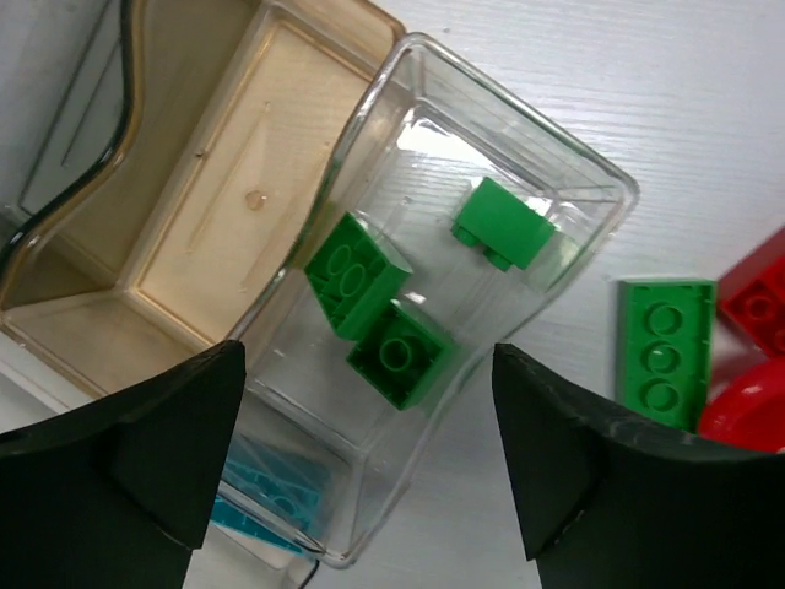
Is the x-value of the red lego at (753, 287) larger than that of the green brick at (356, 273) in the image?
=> Yes
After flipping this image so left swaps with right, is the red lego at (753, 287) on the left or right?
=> Left
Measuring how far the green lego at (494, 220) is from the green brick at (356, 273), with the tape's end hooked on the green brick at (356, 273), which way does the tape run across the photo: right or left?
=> Right
